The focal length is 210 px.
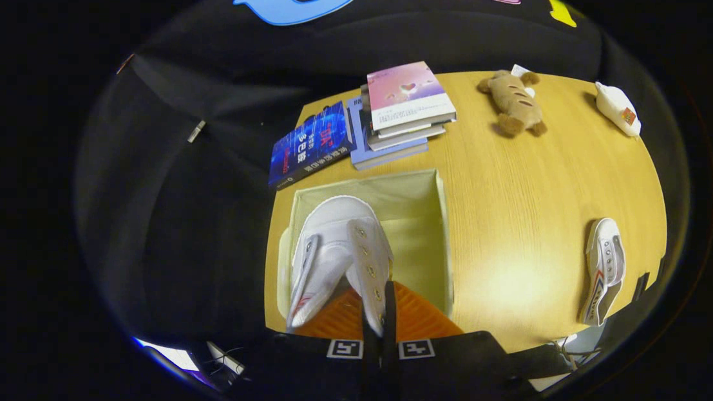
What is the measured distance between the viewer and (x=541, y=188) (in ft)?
0.921

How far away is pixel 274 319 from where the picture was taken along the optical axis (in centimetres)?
44.8

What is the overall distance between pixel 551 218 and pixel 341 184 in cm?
36.7

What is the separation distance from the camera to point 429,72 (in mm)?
385

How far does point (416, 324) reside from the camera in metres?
0.082

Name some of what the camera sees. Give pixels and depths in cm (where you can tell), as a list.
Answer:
- open storage box (446, 244)
- white shoe (336, 251)
- table (513, 180): 31.4 cm

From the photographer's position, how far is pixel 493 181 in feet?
1.093

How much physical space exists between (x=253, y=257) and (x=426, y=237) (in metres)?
0.750

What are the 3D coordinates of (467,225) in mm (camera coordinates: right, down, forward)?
(191, 51, 328)

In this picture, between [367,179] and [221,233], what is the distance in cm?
73.1

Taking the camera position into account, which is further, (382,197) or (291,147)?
(291,147)

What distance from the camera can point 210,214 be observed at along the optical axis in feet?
2.230

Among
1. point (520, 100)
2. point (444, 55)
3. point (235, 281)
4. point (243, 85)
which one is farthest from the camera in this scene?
point (235, 281)

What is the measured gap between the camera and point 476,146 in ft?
1.219

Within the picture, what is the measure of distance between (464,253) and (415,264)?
3.43 inches

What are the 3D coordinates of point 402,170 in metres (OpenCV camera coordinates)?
(0.093, -0.071, 0.421)

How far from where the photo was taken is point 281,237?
503 millimetres

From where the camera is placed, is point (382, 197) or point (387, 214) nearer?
point (382, 197)
